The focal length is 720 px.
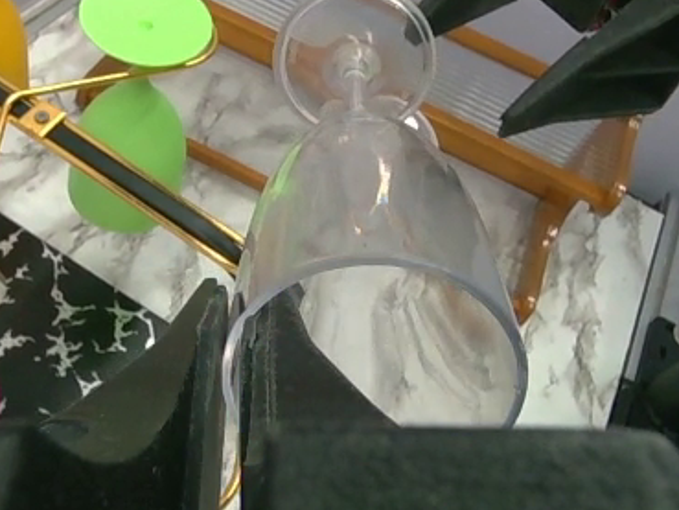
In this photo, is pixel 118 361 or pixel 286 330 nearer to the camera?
pixel 286 330

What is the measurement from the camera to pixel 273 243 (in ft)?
0.431

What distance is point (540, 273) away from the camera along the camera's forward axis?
2.372 feet

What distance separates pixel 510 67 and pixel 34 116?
499mm

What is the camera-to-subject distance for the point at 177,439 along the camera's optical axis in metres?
0.072

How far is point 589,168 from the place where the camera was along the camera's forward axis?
676 millimetres

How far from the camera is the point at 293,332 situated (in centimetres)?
11.2

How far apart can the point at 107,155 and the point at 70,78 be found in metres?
0.434

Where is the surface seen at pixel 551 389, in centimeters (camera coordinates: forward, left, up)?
(69.9, -19.5, -12.4)

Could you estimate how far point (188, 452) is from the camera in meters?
0.065

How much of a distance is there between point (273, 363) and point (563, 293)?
27.98 inches

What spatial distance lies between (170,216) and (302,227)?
23.0cm

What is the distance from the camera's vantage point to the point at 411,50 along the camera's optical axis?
201 mm

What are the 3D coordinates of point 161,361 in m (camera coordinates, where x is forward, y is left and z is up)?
(0.099, 0.025, -0.015)

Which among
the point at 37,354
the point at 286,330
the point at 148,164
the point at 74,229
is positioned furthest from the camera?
the point at 74,229

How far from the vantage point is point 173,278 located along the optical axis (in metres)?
0.644

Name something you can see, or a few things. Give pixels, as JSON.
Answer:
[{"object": "glass", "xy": [372, 216]}]

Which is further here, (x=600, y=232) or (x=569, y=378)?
(x=600, y=232)
